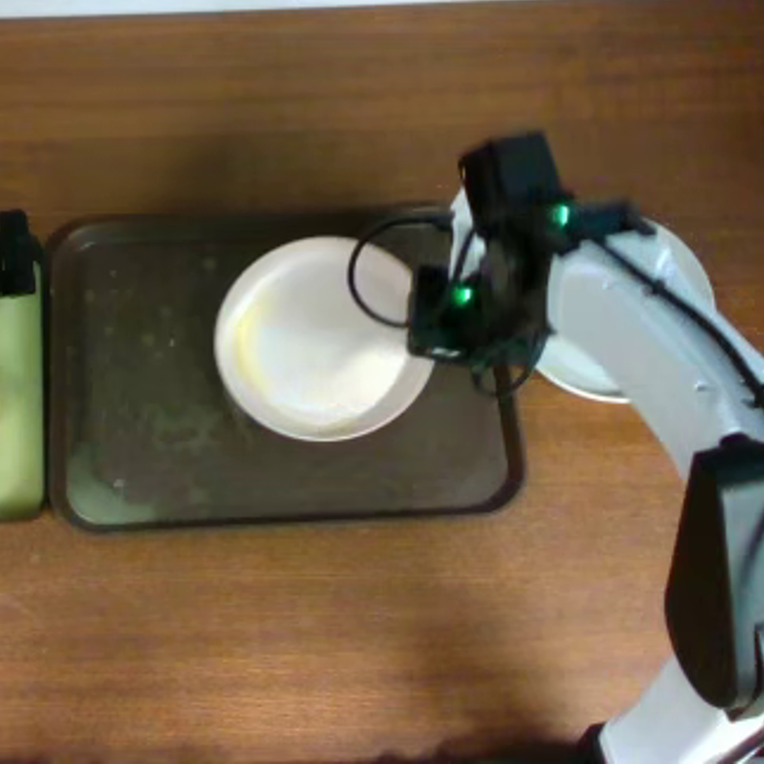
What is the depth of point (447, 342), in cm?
80.3
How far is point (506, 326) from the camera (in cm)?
74.7
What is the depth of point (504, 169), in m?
0.709
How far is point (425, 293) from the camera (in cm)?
80.9
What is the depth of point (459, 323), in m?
0.793
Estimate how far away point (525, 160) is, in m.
0.711
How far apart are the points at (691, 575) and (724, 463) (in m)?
0.063
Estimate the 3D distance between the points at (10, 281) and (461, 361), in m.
0.341
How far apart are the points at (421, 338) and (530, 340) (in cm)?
8.8
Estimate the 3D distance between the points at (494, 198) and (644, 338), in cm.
20.4
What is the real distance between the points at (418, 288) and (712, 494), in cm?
37.2
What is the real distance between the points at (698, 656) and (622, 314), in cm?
17.4
